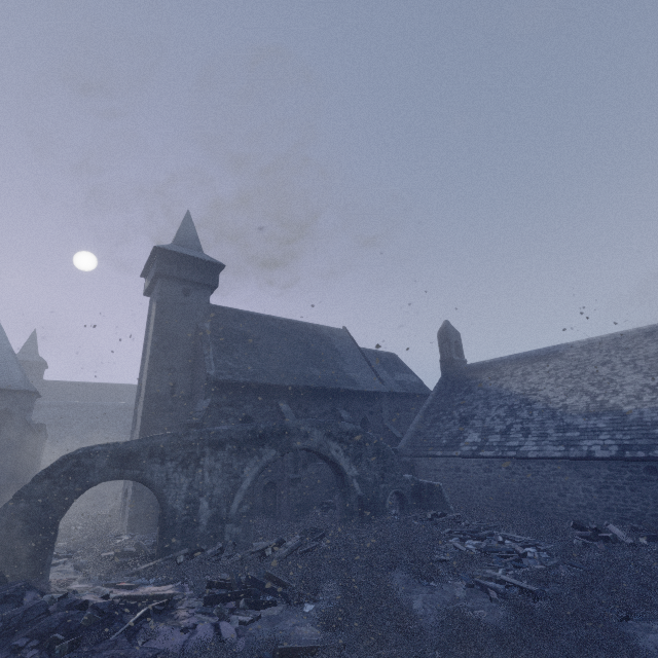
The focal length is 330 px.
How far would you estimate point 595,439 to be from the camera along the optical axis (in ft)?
46.6

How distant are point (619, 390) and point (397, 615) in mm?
15197

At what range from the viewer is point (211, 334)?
800 inches

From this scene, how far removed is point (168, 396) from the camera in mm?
18172

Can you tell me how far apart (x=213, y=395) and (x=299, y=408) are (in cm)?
532

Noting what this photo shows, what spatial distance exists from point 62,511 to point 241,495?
5.57 m

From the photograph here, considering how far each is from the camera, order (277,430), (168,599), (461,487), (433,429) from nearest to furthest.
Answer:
(168,599) < (277,430) < (461,487) < (433,429)

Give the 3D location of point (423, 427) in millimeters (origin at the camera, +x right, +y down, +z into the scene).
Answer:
(6465, 6747, 22609)

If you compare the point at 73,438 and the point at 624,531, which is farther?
the point at 73,438

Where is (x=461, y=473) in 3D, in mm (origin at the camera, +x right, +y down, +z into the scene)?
(7341, 8027, 18281)

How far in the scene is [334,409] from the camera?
21625 mm

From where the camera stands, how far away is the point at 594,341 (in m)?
19.5

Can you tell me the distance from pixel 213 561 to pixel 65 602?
4.28 m

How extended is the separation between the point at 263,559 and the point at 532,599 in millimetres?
7608

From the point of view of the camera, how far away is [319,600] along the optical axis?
8406 millimetres

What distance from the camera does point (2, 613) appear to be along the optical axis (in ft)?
25.0

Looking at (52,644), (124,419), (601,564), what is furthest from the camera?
(124,419)

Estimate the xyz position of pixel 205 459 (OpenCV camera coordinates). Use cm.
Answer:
(-472, 495, 1252)

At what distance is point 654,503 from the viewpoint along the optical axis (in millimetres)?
12156

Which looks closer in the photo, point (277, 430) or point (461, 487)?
point (277, 430)

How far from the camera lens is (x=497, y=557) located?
34.5 ft

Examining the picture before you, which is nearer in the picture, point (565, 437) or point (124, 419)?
point (565, 437)

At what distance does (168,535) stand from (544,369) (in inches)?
829
